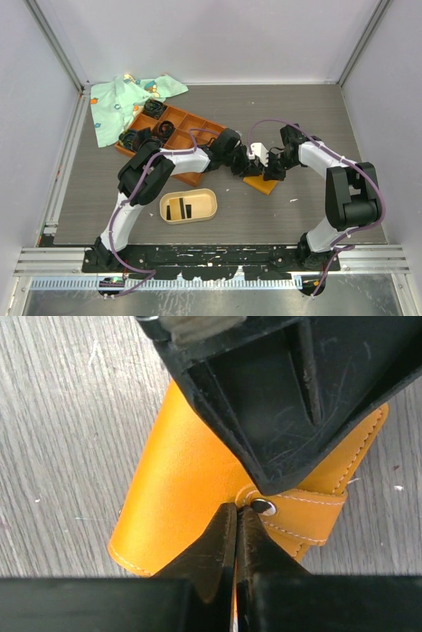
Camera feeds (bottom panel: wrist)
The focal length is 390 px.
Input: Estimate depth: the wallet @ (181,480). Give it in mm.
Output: 144 mm
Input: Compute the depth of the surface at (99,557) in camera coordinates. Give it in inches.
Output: 7.2 in
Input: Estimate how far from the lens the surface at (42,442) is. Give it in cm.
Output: 17.1 cm
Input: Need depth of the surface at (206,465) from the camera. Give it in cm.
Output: 14.2 cm
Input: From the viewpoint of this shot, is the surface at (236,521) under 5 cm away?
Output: no
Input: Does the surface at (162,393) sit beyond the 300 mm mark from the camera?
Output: no
